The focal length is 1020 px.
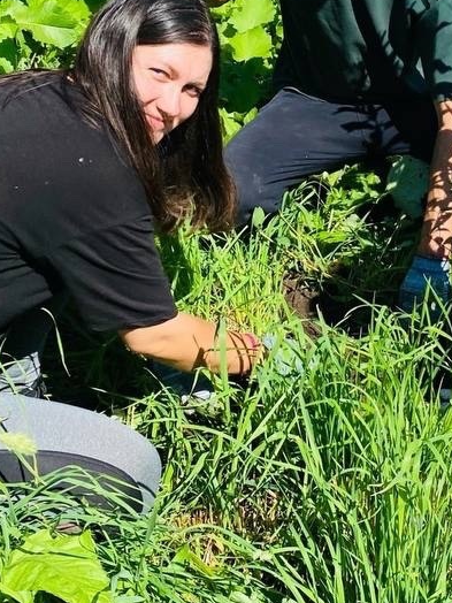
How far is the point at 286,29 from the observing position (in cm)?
319

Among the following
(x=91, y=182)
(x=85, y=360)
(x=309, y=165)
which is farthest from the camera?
(x=309, y=165)

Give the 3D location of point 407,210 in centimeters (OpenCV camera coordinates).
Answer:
(55, -27, 304)

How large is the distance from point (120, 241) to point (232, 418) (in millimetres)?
576

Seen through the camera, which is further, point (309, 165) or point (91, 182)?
point (309, 165)

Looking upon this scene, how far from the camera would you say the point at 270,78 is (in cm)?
345

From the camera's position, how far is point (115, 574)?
1.98 m

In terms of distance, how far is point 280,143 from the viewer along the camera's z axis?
10.2ft

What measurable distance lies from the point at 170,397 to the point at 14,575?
0.74 m

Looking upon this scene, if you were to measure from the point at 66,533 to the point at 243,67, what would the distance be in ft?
6.40

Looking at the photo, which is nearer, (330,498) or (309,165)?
(330,498)

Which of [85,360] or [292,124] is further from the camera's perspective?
[292,124]

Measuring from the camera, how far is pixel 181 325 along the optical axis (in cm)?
210

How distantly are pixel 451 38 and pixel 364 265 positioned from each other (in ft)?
2.38

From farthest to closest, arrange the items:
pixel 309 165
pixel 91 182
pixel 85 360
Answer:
pixel 309 165
pixel 85 360
pixel 91 182

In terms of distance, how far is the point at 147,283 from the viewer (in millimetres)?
1990

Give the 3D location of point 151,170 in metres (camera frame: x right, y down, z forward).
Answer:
(-0.14, -0.25, 1.95)

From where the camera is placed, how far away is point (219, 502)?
219 cm

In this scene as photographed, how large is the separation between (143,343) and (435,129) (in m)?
1.41

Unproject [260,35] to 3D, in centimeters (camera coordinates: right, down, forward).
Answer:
(11, -89, 333)

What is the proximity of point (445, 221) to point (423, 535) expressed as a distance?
43.6 inches

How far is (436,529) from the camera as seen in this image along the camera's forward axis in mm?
1843

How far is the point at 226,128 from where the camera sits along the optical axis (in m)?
3.35
